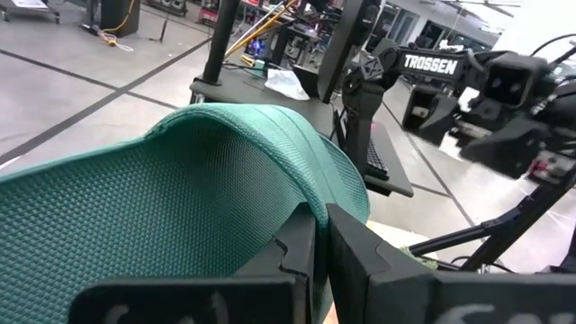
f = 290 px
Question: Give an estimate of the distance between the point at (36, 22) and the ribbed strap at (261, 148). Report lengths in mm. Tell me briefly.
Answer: They're about 4453mm apart.

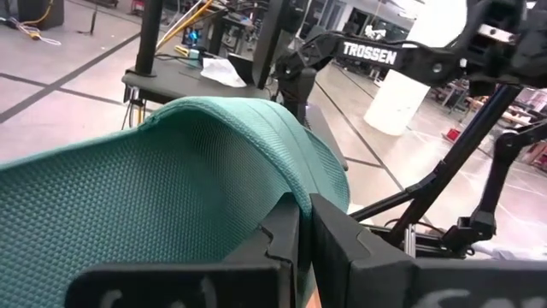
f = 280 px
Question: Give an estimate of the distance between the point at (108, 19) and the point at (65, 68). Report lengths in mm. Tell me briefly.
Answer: They're about 2394mm apart.

